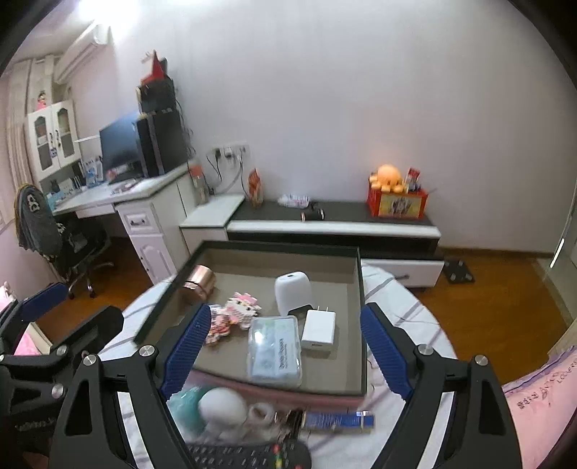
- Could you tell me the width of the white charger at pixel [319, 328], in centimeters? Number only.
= 4.1
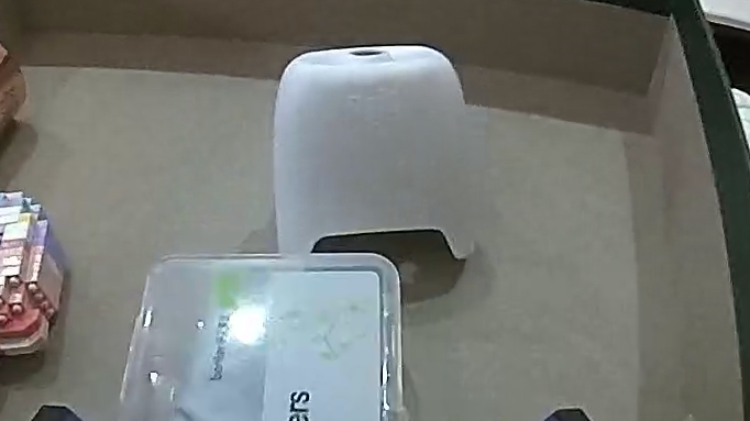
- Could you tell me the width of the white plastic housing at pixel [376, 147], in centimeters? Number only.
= 5.5
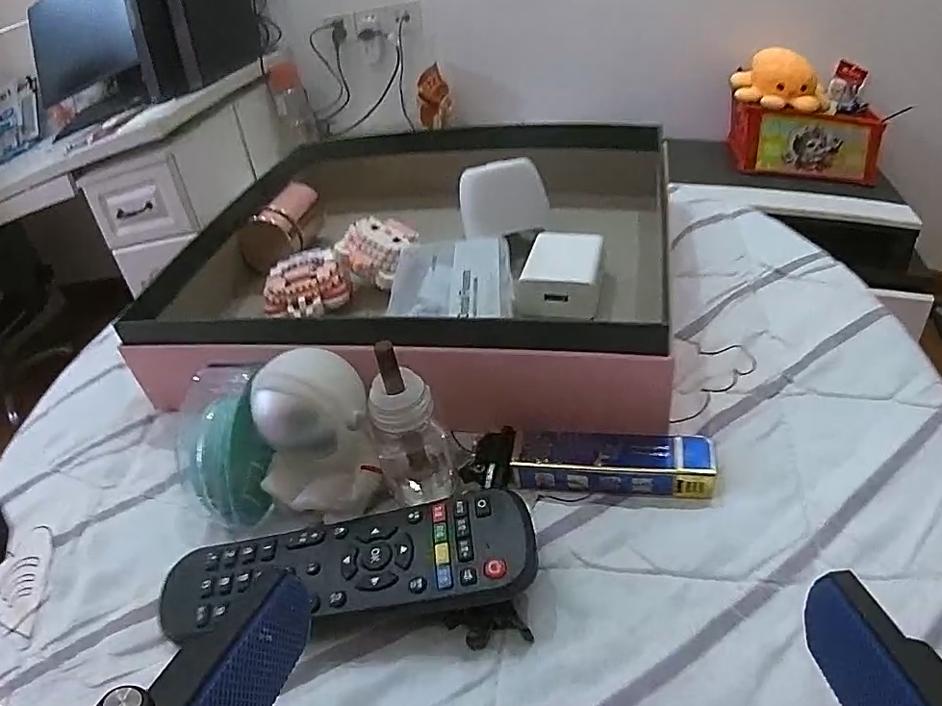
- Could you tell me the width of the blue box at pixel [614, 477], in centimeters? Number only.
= 2.4
